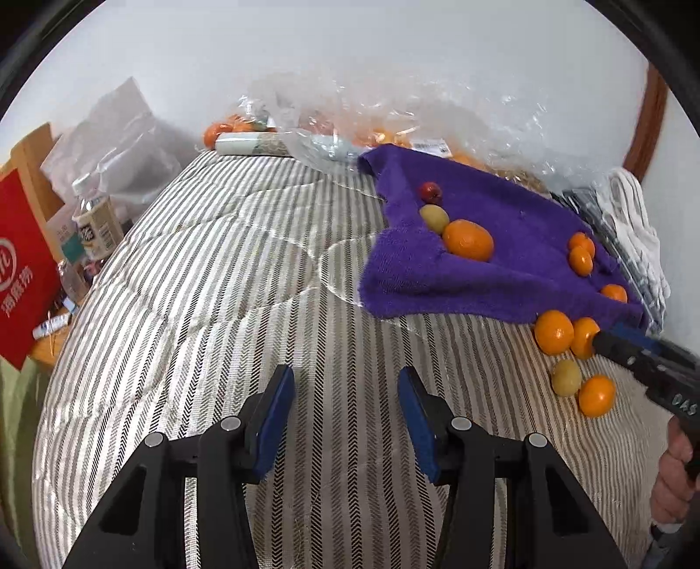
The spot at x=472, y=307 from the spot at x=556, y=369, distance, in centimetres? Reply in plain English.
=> As the crow flies, the spot at x=472, y=307 to the spot at x=556, y=369 is 7.6 centimetres.
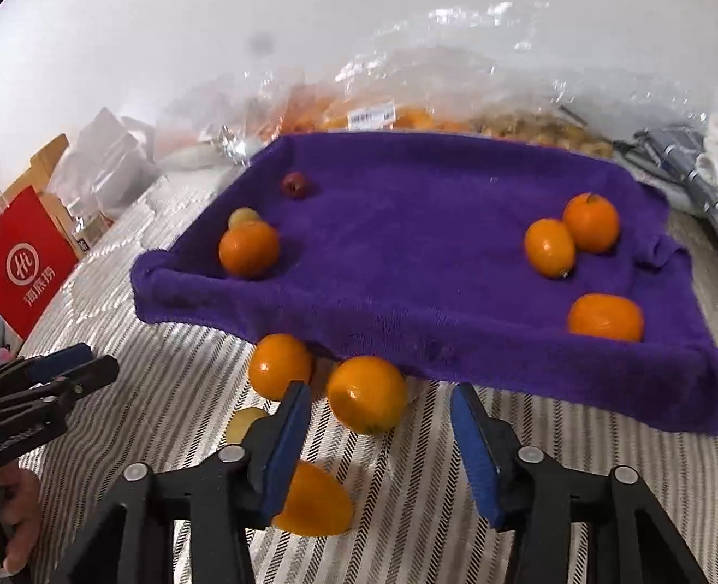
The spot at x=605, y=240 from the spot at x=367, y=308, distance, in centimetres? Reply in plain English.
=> As the crow flies, the spot at x=605, y=240 to the spot at x=367, y=308 is 16.1 centimetres.
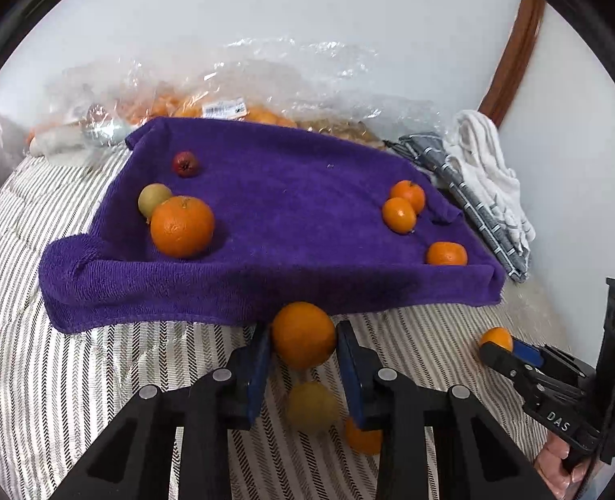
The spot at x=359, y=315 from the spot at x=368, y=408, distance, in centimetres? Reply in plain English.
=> As the crow flies, the spot at x=359, y=315 to the spot at x=368, y=408 is 9.5 centimetres.
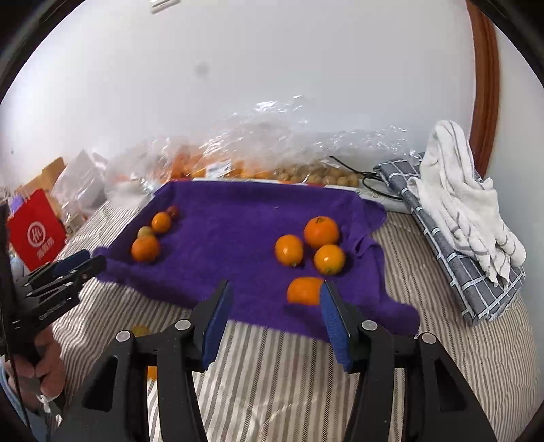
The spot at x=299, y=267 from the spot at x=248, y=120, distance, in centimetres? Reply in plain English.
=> As the crow flies, the spot at x=299, y=267 to the spot at x=248, y=120 is 32.6 centimetres.
